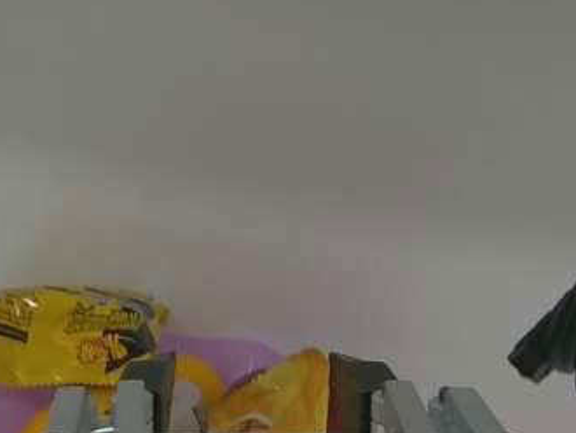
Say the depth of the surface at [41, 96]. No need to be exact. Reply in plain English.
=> The surface at [41, 96] has a depth from the camera of 40 centimeters.
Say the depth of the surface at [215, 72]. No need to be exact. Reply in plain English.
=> The surface at [215, 72] has a depth from the camera of 40 centimeters.
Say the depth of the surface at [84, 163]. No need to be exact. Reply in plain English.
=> The surface at [84, 163] has a depth from the camera of 41 centimeters.
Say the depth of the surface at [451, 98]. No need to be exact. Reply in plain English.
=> The surface at [451, 98] has a depth from the camera of 42 centimeters.
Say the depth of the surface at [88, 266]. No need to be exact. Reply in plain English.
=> The surface at [88, 266] has a depth from the camera of 43 centimeters.
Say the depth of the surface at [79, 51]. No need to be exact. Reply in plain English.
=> The surface at [79, 51] has a depth from the camera of 39 centimeters.
